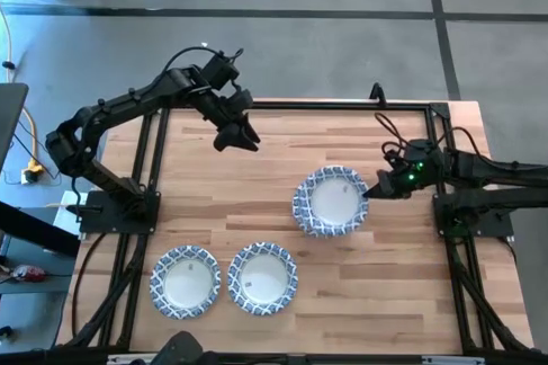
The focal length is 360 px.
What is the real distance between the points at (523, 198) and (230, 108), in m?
0.703
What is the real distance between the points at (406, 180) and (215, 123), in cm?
47.0
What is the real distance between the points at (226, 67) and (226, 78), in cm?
2.7
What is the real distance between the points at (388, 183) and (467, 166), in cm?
17.0
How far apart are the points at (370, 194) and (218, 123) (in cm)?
41.4
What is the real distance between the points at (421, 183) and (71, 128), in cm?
75.9
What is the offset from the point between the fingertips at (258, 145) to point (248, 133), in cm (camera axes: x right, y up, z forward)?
-2.6, 3.2, 1.0
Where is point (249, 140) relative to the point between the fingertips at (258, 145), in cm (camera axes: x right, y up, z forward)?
-1.8, 1.1, -4.1
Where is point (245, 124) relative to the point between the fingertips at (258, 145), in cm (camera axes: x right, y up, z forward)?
-3.1, 5.3, 0.0
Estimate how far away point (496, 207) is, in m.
0.874
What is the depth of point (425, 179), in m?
0.828
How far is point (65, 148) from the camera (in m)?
0.677
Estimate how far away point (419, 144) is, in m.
0.784
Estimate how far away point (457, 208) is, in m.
0.912
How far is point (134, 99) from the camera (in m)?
0.708
